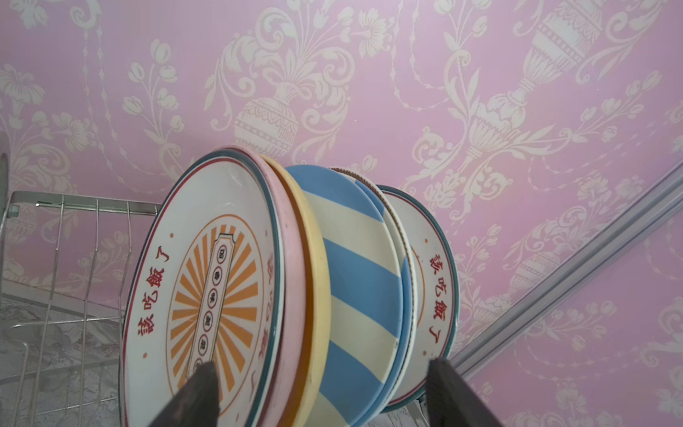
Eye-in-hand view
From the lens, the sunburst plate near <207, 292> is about 22.7 cm away.
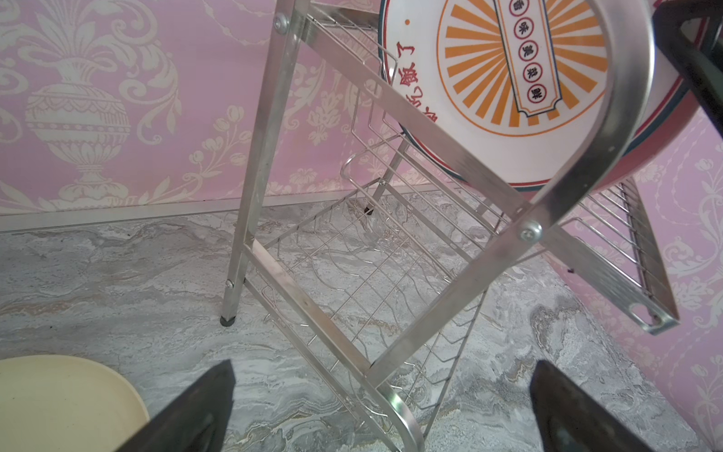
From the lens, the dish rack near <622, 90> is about 9.3 cm away.
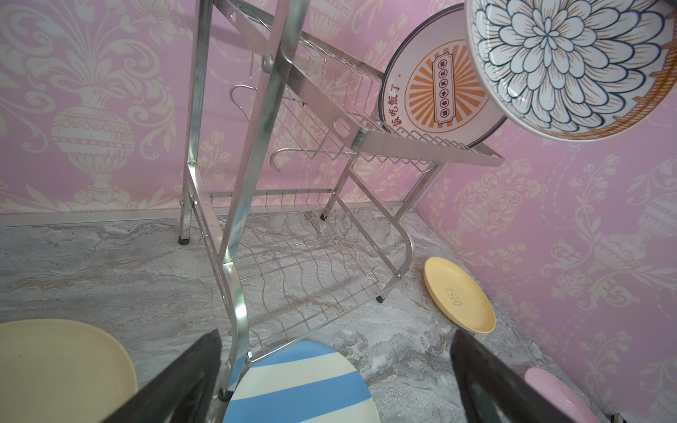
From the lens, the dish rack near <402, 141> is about 13.7 cm away.
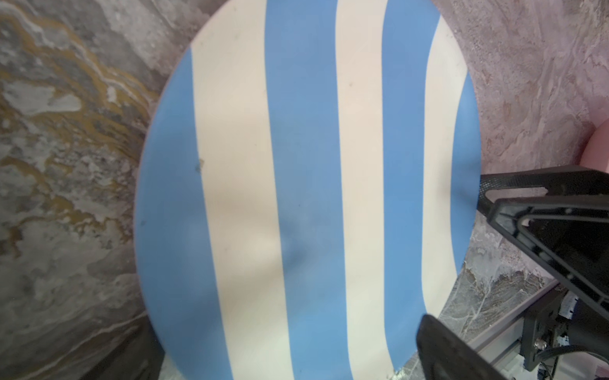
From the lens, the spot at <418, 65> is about 13.9 cm away.
